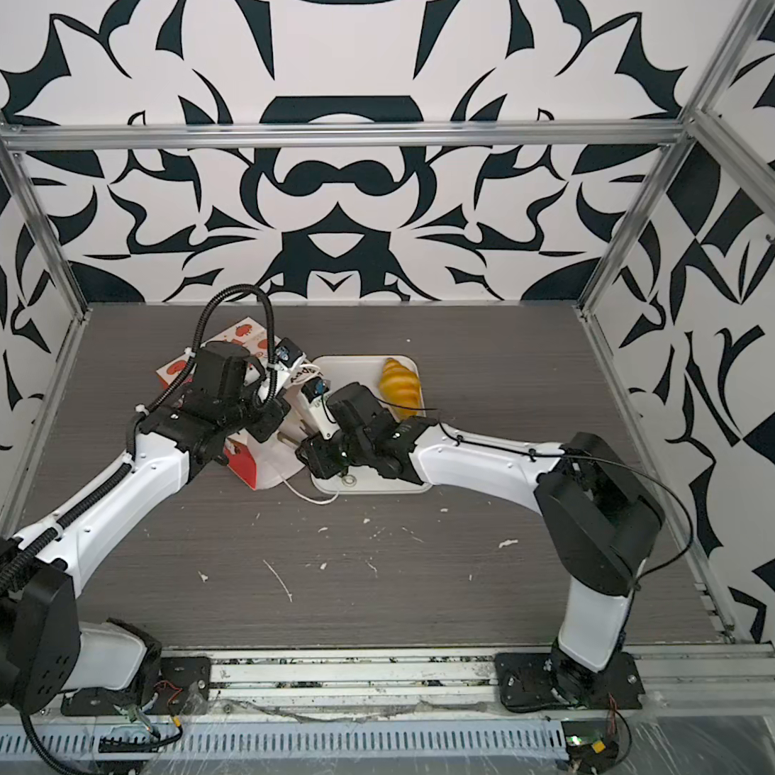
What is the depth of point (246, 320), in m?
1.063
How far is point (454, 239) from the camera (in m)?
1.167
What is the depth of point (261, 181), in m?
1.045
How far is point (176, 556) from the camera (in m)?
0.871
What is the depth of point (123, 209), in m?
1.088
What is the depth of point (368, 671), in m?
0.768
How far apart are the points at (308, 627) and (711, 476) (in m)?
0.712
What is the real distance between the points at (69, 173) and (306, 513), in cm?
78.0
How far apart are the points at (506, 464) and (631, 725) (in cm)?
46.7
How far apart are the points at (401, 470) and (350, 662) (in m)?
0.325
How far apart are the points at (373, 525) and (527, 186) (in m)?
0.706
